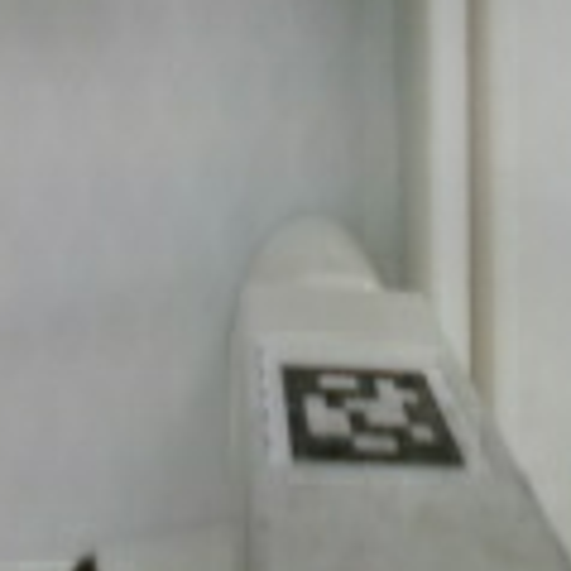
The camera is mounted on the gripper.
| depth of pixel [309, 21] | 14.4 centimeters |
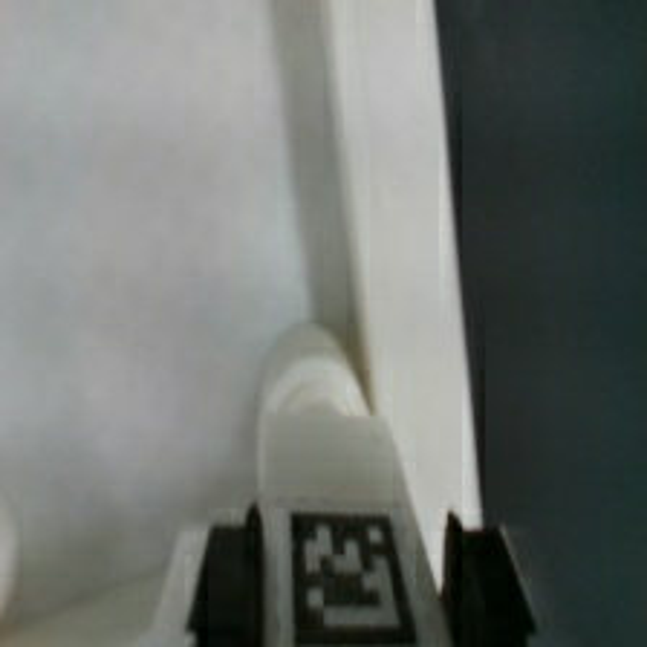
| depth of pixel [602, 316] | 16.4 centimeters |
